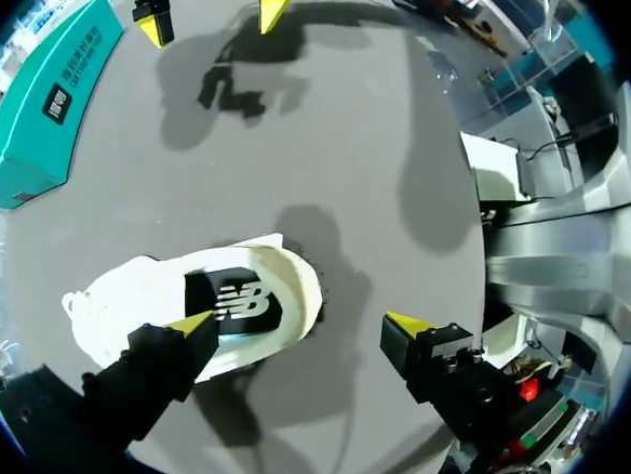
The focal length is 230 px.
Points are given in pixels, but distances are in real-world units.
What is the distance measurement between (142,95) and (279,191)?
0.260 metres

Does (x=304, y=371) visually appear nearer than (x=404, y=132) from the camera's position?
Yes

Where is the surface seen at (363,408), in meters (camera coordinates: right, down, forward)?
(0.064, 0.222, 0.231)

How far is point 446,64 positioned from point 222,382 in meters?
2.340

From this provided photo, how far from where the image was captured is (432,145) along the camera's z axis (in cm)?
26.9

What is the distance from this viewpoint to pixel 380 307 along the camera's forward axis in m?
0.242

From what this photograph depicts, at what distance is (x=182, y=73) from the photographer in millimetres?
219

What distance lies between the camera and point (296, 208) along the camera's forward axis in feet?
0.769

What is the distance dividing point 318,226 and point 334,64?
23.4 cm

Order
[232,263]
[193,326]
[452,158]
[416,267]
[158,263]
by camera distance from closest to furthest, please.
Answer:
[193,326] < [232,263] < [158,263] < [416,267] < [452,158]

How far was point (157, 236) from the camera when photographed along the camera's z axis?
0.207 metres

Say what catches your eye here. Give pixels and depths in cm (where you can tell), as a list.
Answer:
- white mesh shoe (113,301)
- black insole (243,301): 18.2 cm

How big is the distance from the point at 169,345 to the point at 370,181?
0.242 m

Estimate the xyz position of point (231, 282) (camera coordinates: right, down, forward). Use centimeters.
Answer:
(-7.2, 4.0, 18.5)

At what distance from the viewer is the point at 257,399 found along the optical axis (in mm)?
212

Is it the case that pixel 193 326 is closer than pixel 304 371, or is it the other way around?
pixel 193 326

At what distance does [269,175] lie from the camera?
0.232 metres

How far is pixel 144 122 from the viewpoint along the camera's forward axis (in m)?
0.208
